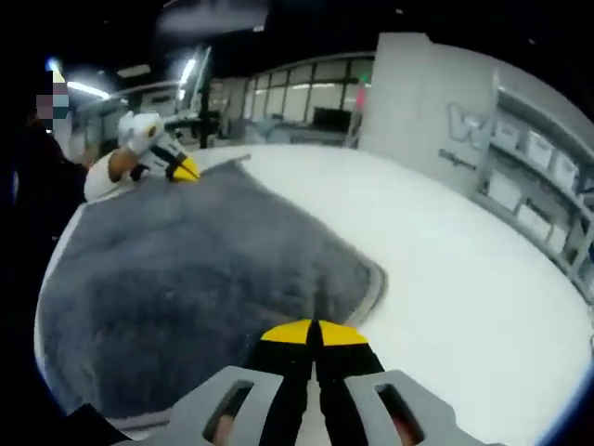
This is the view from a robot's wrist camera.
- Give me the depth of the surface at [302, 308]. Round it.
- 12 cm
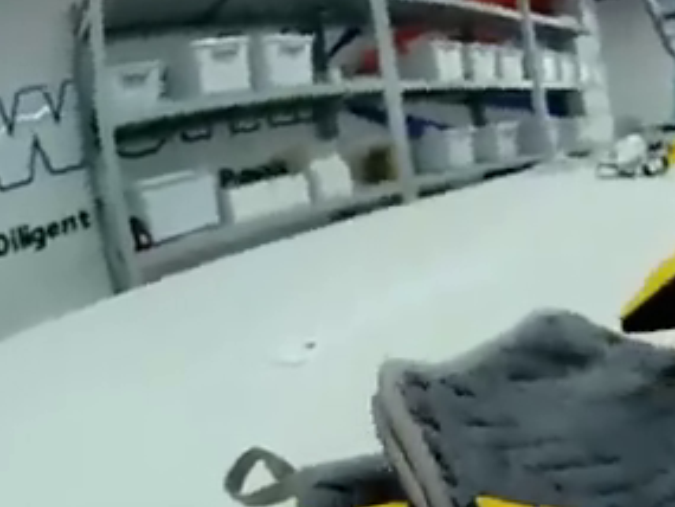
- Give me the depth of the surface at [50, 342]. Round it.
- 62 cm
